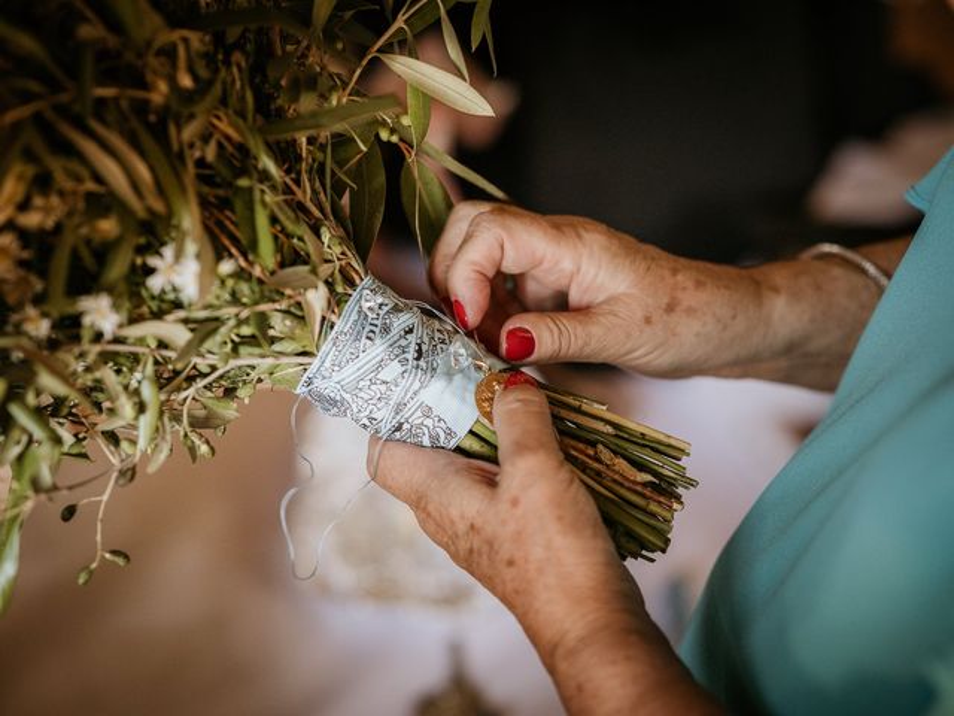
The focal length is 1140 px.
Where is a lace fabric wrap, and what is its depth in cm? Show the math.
Position in the image: (397, 370)
Edges: (327, 340), (476, 406)
Apparent size = sqrt((476 - 327)**2 + (406 - 340)**2) = 163 px
Real size ~ 6.0 cm
Depth = focal length * real size / apparent size = 1140 * 6.0 / 163 = 42.0 cm
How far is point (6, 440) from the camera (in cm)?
34.7
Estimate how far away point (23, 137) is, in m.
0.315
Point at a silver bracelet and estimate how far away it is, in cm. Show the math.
Position in the image: (848, 258)
Edges: (810, 246), (890, 278)
Apparent size = sqrt((890 - 810)**2 + (278 - 246)**2) = 86 px
Real size ~ 4.0 cm
Depth = focal length * real size / apparent size = 1140 * 4.0 / 86 = 53.0 cm
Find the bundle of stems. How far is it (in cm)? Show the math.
Position in the image: (613, 467)
Edges: (479, 419), (678, 509)
Apparent size = sqrt((678 - 479)**2 + (509 - 419)**2) = 218 px
Real size ~ 8.5 cm
Depth = focal length * real size / apparent size = 1140 * 8.5 / 218 = 44.4 cm
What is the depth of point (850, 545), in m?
0.362
